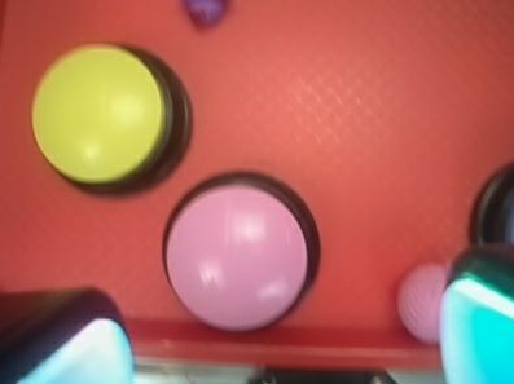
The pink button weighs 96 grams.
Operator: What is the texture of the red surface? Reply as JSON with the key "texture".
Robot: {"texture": "fine raised crosshatch or woven-like pattern"}
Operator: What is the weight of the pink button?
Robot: The pink button weighs 96 grams.
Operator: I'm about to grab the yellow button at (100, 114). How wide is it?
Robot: 6.8 cm
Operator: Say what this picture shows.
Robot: A robot gripper's view looks down on a red textured surface holding a yellow-green button and a pink button with black bases, with a small dimpled pink ball, a small purple object and part of another dark round object near the edges.
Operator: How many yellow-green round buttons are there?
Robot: Just one
